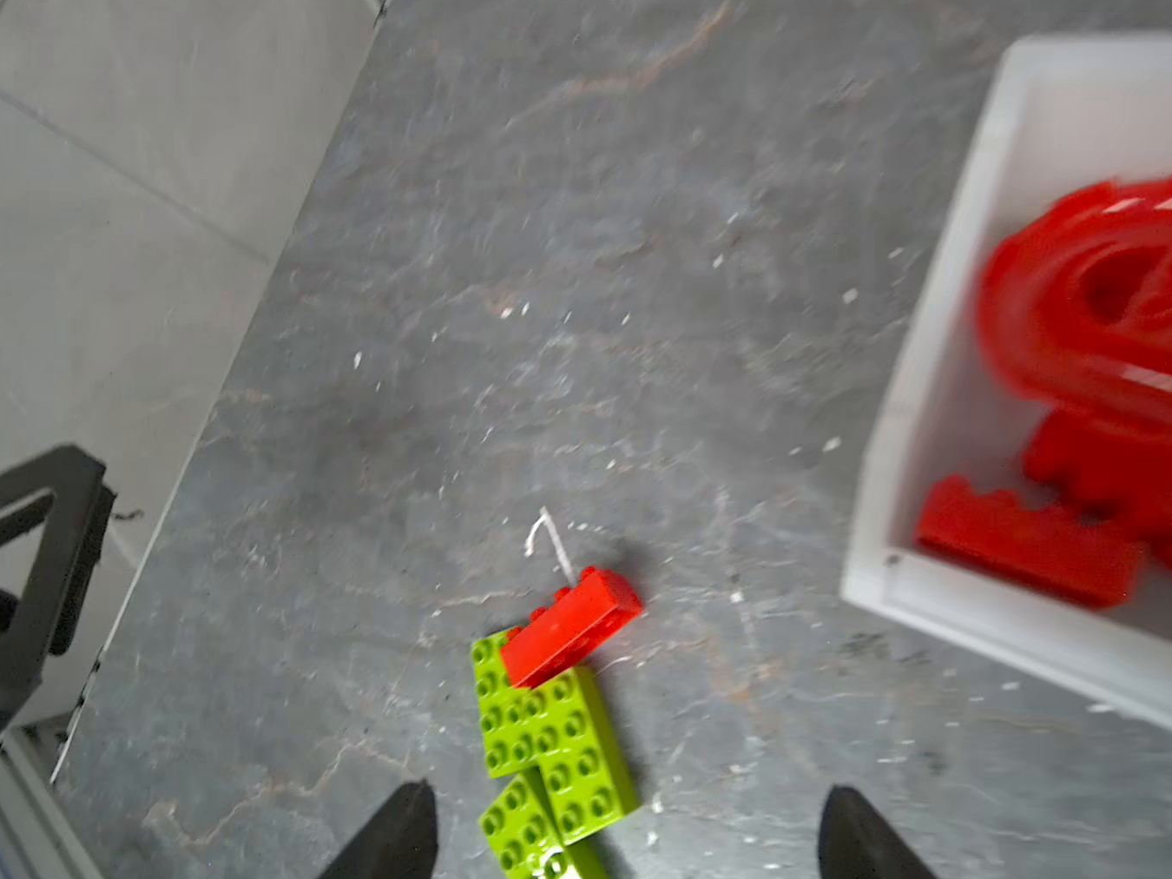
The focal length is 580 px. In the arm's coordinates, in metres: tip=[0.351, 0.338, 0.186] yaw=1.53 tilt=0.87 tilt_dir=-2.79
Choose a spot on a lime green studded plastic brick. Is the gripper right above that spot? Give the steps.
Lime green studded plastic brick: pixel (557, 877)
Where the gripper would land: (796, 728)
Gap right in the picture ≈ -0.103 m
Gap up in the picture ≈ -0.056 m
Picture right, in the arm's axes = (cos(yaw), sin(yaw)) = (cos(1.53), sin(1.53)) = (0.041, 0.999)
Picture up, in the arm's axes = (-sin(yaw), cos(yaw)) = (-0.999, 0.041)
Move = gap right × picture right + gap up × picture up = -0.103 × (0.041, 0.999) + (-0.056) × (-0.999, 0.041) = (0.052, -0.105) m
Target = tip + move = (0.351, 0.338) + (0.052, -0.105) = (0.403, 0.233) m
Distance to move = √(0.052² + (-0.105)²) = 0.117 m
Lined up (within 0.02 m)? 0.117 ≥ 0.02, so no
